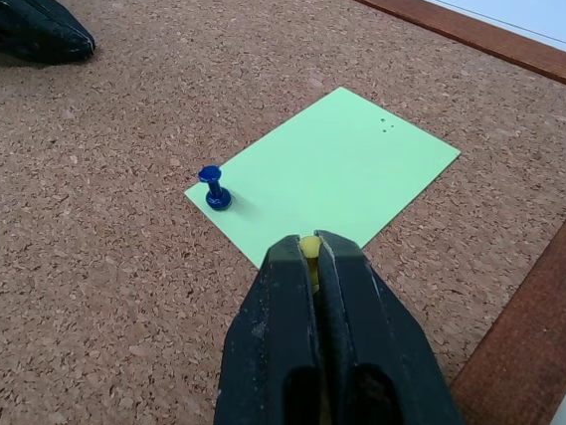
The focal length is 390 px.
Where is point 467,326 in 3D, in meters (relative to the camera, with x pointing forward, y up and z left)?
(0.098, -0.028, -0.045)

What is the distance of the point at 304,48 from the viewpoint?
0.17m

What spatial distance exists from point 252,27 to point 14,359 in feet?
0.52

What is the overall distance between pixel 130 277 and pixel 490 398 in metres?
0.09

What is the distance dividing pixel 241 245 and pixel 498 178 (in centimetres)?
8.4

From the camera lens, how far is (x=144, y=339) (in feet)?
0.31

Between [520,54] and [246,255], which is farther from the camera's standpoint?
[520,54]

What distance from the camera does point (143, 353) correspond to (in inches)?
3.70

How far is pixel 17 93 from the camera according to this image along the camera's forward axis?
0.506ft

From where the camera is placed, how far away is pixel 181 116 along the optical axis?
0.14 meters

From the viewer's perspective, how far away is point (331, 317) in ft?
0.24

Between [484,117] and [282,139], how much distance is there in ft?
0.24

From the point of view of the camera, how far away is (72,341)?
0.10m

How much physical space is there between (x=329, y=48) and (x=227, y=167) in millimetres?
80

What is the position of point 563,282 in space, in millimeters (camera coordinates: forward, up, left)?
(104, -18, -74)

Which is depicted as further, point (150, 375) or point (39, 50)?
point (39, 50)

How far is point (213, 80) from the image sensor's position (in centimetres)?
15.6

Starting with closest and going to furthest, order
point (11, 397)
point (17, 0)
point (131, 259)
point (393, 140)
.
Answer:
point (11, 397)
point (131, 259)
point (393, 140)
point (17, 0)

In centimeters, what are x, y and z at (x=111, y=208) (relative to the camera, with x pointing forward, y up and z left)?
(11.9, 0.1, 5.3)

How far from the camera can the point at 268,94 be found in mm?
150

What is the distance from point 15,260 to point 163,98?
3.06 inches

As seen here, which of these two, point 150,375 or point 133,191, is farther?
point 133,191

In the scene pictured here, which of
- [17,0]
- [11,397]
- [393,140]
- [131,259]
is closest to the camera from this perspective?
[11,397]
